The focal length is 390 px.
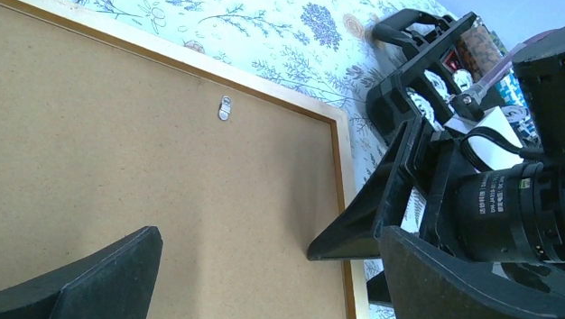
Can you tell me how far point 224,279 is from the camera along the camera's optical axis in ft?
0.825

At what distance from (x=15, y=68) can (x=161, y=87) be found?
0.088 m

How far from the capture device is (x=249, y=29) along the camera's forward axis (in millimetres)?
365

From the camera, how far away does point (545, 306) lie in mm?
68

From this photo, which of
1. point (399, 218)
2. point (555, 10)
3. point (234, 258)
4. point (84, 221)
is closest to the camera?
point (84, 221)

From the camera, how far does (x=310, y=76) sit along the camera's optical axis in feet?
1.288

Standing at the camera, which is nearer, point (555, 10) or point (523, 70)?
point (523, 70)

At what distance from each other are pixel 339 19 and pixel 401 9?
164mm

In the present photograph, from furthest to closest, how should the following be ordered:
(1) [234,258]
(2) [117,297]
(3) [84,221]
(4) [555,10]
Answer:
(4) [555,10] > (1) [234,258] > (3) [84,221] > (2) [117,297]

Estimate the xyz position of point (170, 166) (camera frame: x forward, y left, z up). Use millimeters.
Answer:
(261, 76, -5)

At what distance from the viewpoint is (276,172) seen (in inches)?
12.27

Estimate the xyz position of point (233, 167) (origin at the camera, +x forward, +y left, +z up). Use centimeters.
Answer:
(29.0, 3.7, -0.6)

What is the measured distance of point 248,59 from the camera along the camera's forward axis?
0.348 meters

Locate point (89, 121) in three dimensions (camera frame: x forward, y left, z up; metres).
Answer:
(0.241, 0.120, 0.024)

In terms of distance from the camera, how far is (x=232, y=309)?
24.6 centimetres

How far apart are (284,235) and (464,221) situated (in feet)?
0.414

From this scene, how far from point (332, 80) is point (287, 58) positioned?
5.8 centimetres

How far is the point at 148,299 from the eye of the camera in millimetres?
131

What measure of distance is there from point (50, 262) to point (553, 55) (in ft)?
0.851

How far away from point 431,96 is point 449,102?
3.1 cm

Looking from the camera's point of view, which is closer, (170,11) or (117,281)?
(117,281)

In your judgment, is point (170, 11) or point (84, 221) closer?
point (84, 221)

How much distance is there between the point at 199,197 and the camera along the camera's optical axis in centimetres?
26.4
